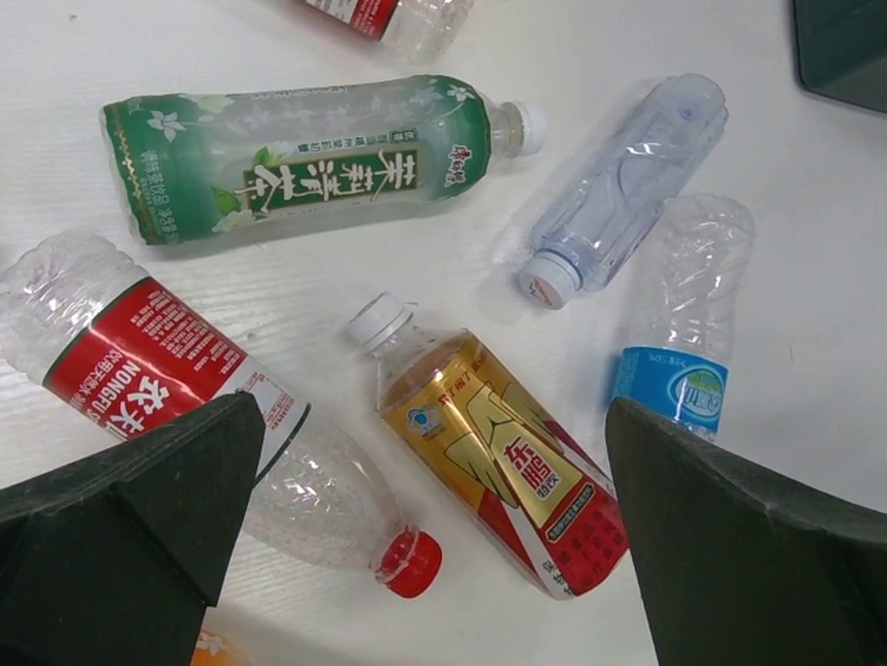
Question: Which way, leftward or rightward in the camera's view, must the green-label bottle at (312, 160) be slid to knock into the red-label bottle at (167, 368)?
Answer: leftward

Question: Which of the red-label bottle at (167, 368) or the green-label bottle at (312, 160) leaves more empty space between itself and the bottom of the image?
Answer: the green-label bottle

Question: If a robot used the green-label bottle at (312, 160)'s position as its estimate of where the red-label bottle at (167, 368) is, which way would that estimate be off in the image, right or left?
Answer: right

